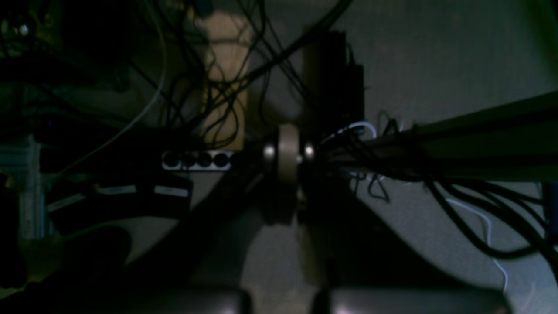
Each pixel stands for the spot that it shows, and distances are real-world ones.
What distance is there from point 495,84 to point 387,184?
1.615 ft

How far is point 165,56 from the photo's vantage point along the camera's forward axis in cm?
69.2

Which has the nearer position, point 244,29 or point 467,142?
point 467,142

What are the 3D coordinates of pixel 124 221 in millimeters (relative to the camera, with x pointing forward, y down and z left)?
(689, 182, 466)

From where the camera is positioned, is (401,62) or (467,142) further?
(401,62)

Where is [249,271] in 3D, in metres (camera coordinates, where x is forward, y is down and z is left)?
(0.689, 0.325, 0.099)

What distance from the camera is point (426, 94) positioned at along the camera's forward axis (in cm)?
73.4

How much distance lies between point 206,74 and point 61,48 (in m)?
0.32

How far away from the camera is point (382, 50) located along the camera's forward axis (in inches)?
28.95

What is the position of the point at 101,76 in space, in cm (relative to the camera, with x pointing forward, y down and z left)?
(60.9, -21.7, 47.2)

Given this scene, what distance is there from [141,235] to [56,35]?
52.4 centimetres

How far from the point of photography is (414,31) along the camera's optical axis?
29.34 inches

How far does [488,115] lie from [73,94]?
912 mm

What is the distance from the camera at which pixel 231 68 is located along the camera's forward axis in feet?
2.32

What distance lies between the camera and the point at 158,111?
685mm

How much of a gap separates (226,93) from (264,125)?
0.15m

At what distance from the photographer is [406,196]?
69.6 cm

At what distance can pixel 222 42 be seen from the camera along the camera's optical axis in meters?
0.71

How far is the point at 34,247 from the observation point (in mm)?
644

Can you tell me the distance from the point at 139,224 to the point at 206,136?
0.32 metres
